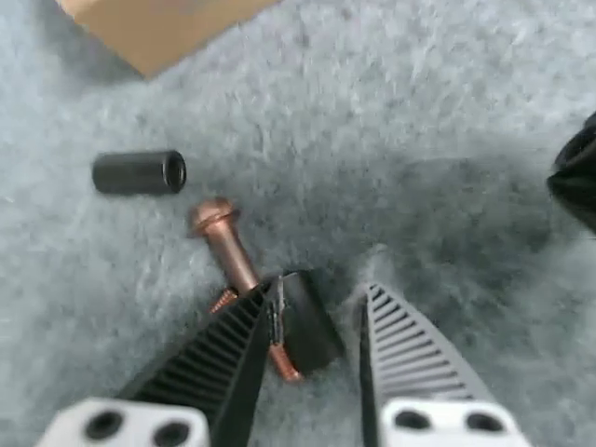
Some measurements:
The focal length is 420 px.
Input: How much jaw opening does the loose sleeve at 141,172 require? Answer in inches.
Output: Maybe 0.7 in.
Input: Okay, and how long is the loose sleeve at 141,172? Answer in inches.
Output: It's about 1.5 in long.
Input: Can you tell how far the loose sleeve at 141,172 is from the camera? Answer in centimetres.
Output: 16.7 cm.
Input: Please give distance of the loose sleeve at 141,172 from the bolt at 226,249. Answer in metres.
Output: About 0.046 m, straight-line.
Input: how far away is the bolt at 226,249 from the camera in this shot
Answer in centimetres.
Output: 16.1 cm from the camera.
